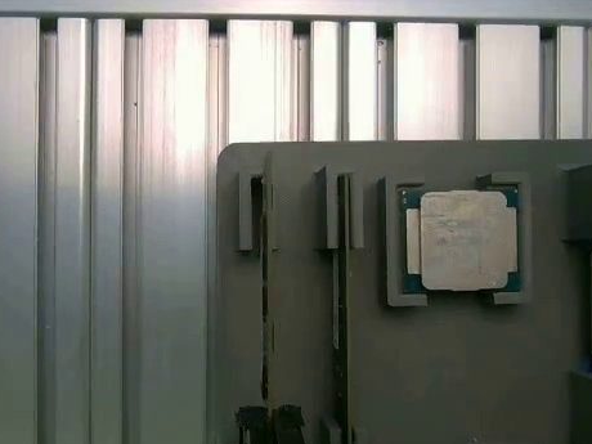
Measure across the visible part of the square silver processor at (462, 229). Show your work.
Actual span ≈ 4.3 cm
Endpoints: (462, 191), (462, 290)
Span in pixels = 290 - 191 = 99 px
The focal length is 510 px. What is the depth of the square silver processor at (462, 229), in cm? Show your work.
Distance = focal length * actual span / span in pixels = 510 * 4.3 / 99 = 22.2 cm
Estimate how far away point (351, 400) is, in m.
0.210
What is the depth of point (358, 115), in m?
0.240
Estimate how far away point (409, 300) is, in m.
0.221
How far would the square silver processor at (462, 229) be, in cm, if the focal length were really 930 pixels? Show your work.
Distance = focal length * actual span / span in pixels = 930 * 4.3 / 99 = 40.4 cm
